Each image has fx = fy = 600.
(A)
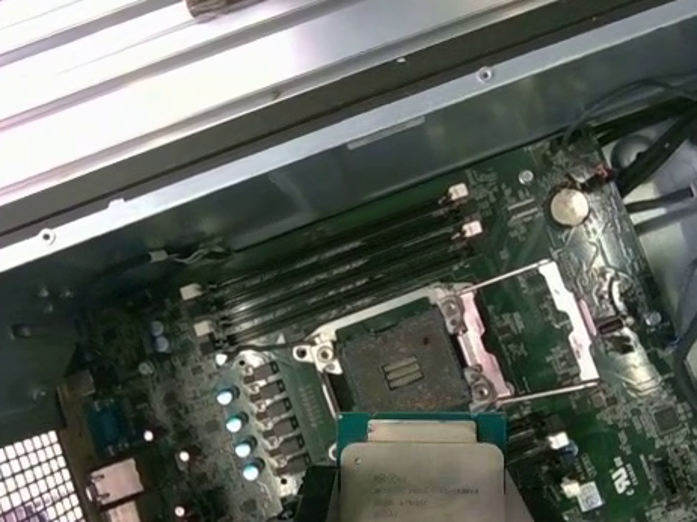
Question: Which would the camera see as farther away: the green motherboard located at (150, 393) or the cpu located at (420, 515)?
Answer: green motherboard

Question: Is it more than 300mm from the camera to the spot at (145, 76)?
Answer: Yes.

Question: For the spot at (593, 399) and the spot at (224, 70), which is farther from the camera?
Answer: spot at (224, 70)

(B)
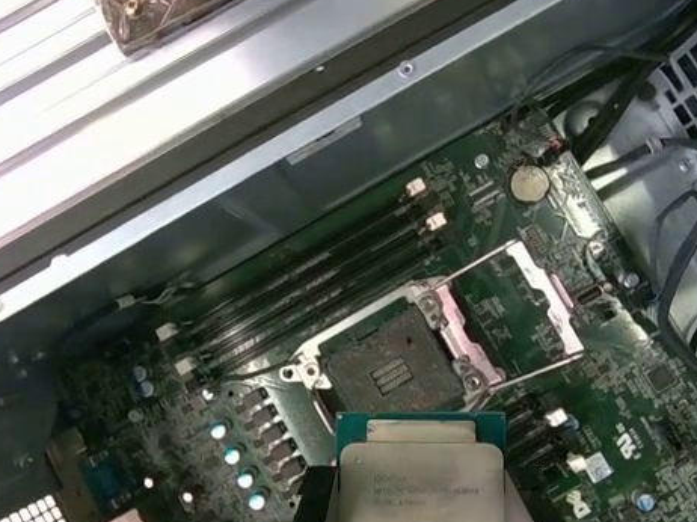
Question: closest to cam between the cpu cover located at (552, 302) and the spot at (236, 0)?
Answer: cpu cover located at (552, 302)

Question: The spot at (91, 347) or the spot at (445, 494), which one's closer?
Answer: spot at (445, 494)

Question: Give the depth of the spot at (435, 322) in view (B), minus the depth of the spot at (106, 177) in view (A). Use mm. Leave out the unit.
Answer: 130

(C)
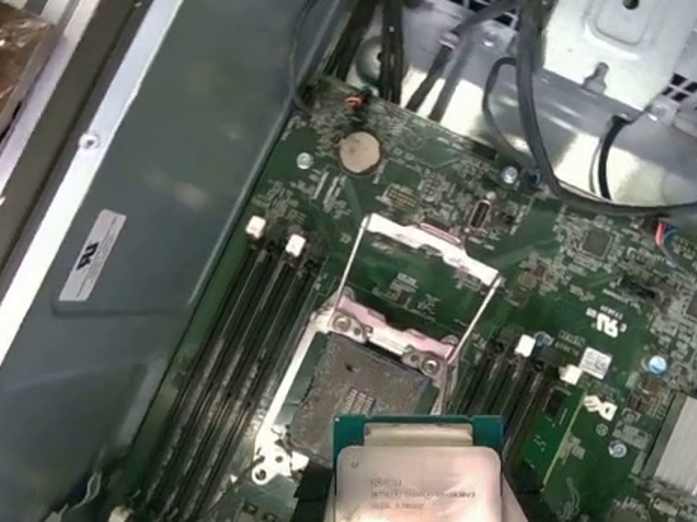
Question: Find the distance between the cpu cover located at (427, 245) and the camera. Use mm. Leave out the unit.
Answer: 290

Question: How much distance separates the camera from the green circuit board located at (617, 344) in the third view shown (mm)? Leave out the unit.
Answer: 279

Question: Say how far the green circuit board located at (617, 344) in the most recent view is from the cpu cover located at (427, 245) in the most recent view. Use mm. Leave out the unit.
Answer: 103

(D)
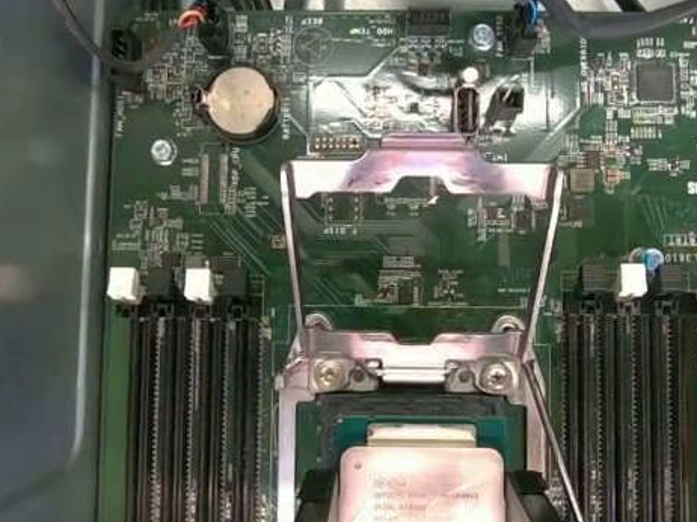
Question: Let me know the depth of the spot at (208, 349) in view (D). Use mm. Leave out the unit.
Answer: 174

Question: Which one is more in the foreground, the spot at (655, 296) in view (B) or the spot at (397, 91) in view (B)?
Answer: spot at (397, 91) in view (B)

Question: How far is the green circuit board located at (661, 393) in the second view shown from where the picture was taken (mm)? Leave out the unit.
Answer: 302

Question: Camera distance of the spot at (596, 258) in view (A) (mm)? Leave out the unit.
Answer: 313

